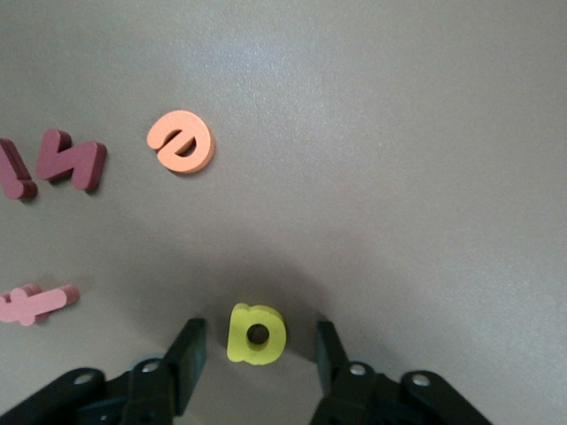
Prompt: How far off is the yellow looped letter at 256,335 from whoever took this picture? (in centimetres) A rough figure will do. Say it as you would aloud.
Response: fifteen centimetres

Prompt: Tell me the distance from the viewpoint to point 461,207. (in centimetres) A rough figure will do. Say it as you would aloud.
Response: fifteen centimetres

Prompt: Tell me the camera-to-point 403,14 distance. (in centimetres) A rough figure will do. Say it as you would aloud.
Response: fifteen centimetres

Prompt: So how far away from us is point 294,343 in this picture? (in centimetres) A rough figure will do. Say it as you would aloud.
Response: sixteen centimetres

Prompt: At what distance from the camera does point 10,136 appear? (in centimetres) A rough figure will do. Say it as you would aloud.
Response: fifteen centimetres

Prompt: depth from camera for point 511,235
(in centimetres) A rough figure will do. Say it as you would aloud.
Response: fifteen centimetres

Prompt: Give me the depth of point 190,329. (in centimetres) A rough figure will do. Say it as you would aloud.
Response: fourteen centimetres

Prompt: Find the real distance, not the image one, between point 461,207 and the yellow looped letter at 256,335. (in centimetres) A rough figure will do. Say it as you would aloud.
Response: eleven centimetres

